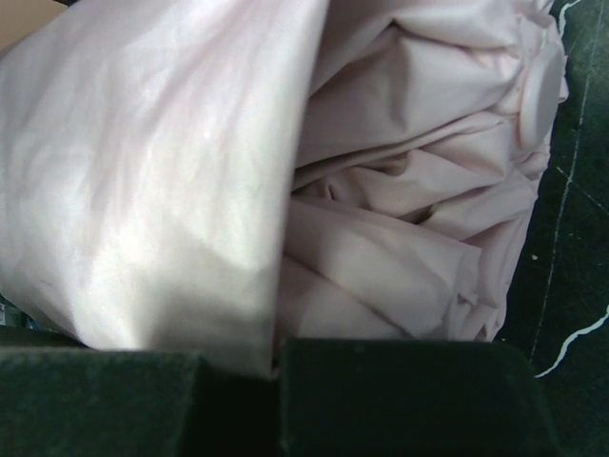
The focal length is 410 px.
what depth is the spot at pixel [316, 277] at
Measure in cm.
7.0

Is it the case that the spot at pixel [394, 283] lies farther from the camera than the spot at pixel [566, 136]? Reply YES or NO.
NO

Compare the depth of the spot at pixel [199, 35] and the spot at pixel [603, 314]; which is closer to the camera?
spot at pixel [199, 35]

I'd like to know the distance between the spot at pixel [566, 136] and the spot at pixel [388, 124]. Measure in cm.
5.2

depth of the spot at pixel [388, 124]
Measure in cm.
7.3

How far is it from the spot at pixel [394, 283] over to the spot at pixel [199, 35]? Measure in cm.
4.7

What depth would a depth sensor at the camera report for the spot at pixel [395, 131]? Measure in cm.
7.3

